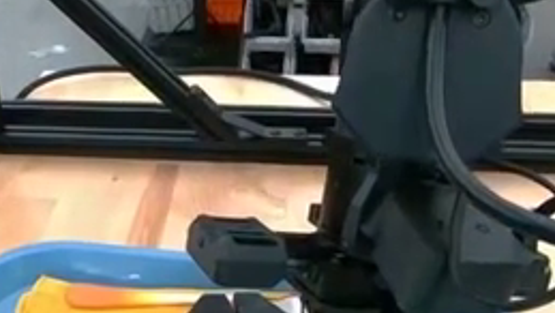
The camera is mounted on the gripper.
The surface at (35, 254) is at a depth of 45cm.
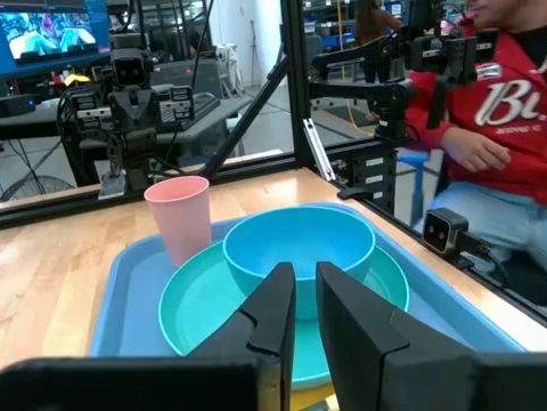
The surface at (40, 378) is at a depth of 4cm.
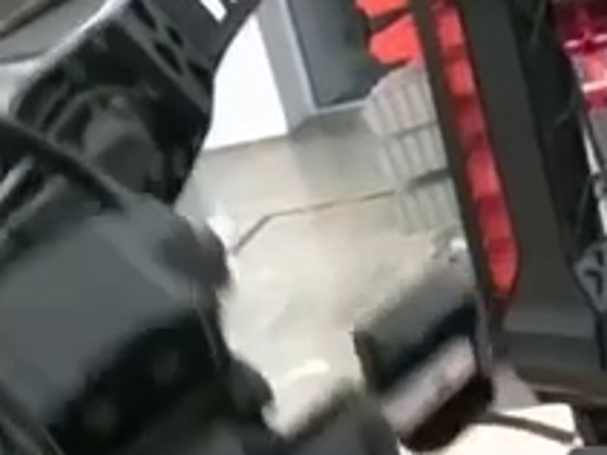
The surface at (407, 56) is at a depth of 253cm.
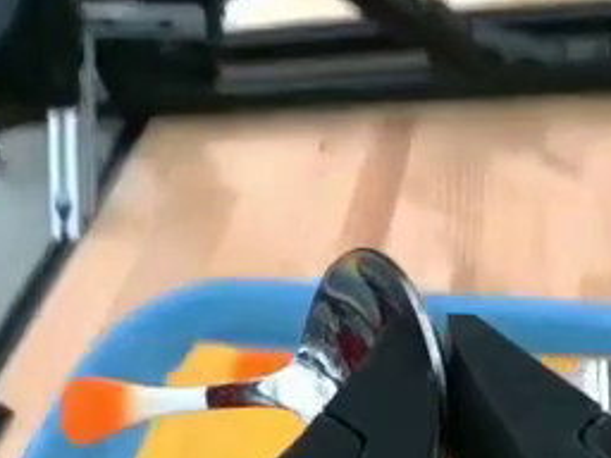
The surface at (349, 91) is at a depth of 46cm.
